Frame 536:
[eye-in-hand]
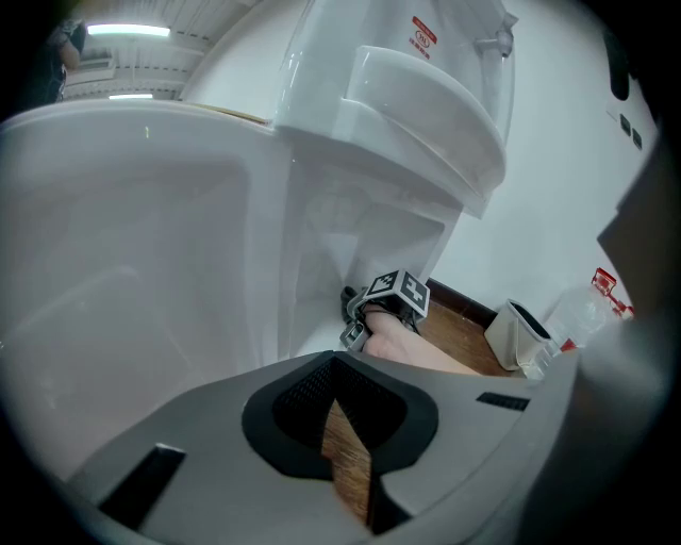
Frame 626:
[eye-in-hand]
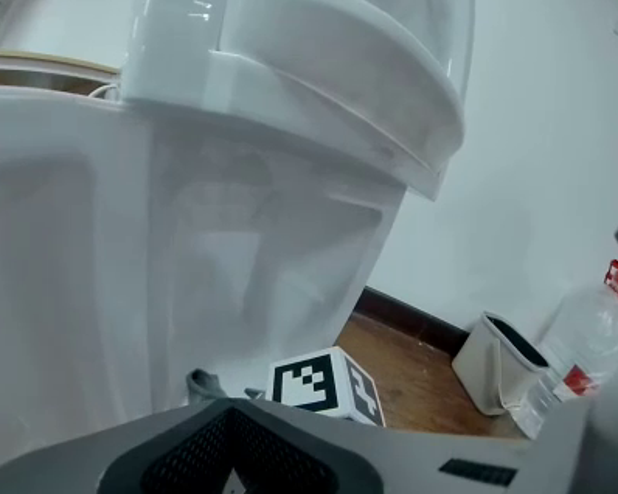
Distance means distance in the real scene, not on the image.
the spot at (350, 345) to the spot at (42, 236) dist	68.6 cm
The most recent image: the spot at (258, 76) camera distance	7.8 cm
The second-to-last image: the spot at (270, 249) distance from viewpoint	10.4 cm
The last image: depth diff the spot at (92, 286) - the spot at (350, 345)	-56.8 cm
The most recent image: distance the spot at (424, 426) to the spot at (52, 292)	67.4 cm
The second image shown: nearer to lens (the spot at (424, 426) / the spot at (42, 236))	the spot at (42, 236)
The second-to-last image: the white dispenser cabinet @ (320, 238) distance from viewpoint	33.5 cm
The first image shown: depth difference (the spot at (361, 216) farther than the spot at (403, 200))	18.9 cm
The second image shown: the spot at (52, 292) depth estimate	5.2 cm
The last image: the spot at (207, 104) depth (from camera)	7.3 cm
